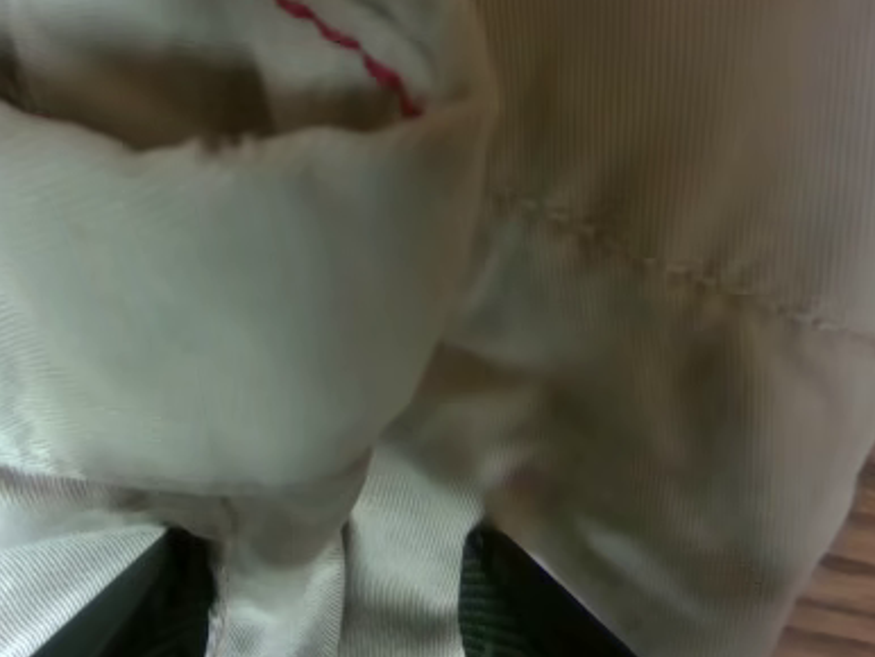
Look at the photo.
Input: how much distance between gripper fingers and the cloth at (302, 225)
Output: 5 centimeters, roughly.
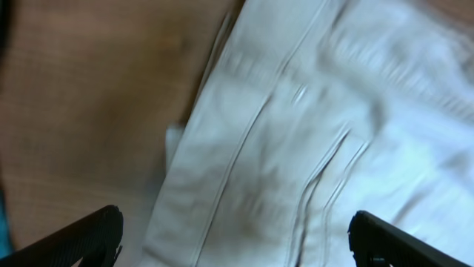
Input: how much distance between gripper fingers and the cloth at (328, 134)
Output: 13 centimeters, roughly.
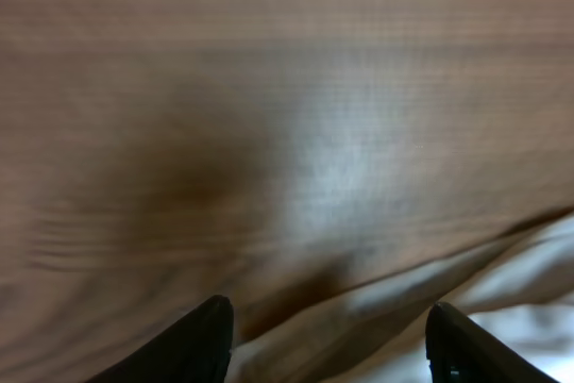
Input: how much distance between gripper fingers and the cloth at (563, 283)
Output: 14 centimeters, roughly.
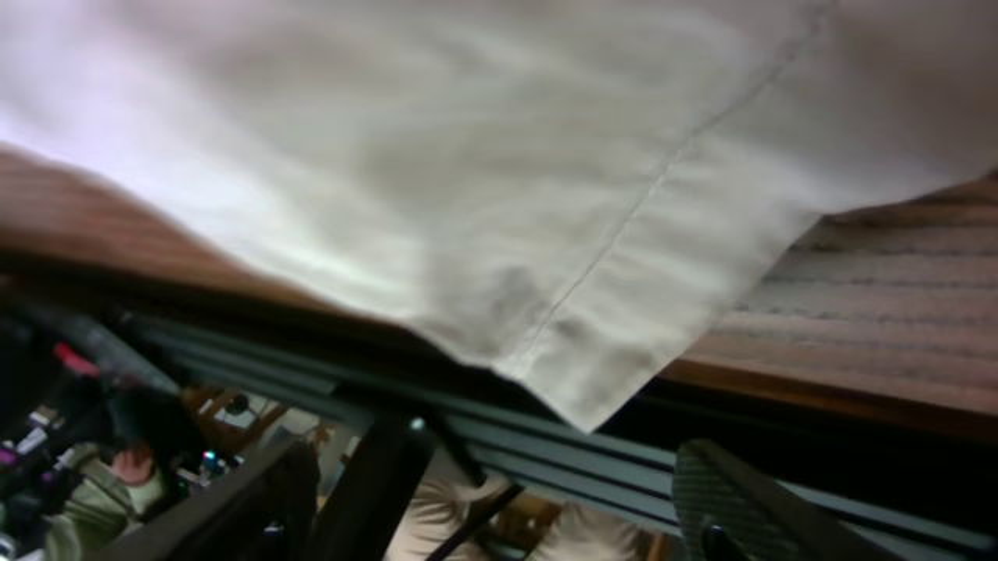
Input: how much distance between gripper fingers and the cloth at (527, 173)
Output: 6 centimeters, roughly.
